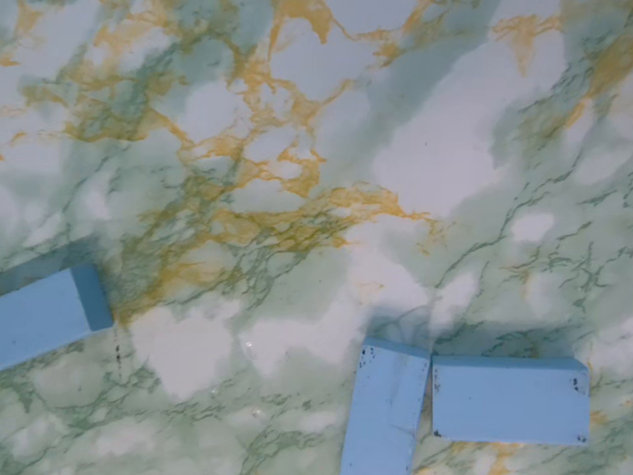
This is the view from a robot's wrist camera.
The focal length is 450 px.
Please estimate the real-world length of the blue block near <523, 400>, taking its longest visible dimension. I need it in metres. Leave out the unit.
0.060
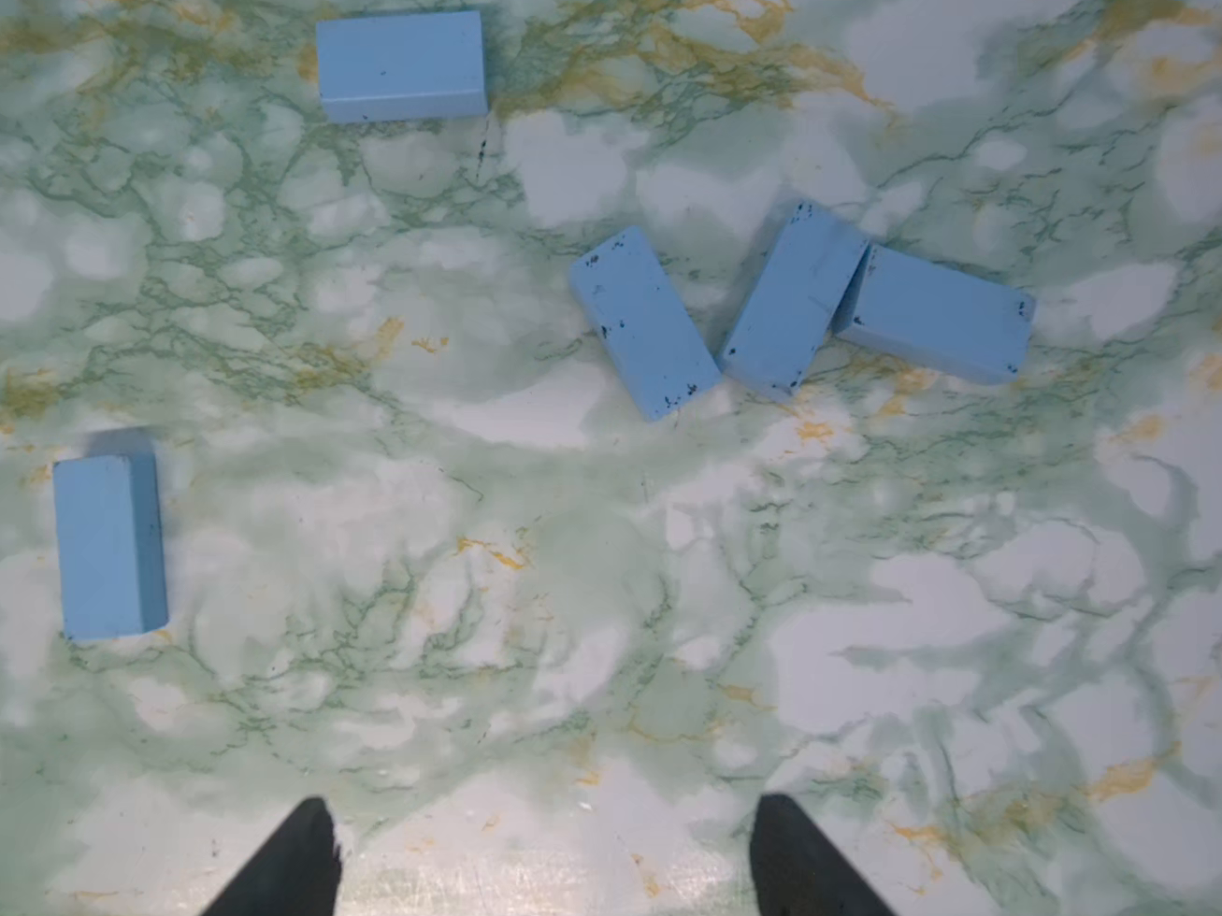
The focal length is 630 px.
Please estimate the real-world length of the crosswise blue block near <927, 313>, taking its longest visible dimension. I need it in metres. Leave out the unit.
0.065
